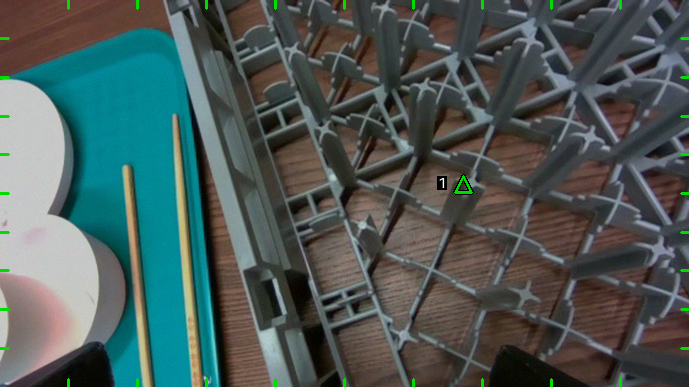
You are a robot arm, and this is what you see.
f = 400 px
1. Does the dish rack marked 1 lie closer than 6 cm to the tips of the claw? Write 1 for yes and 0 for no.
0
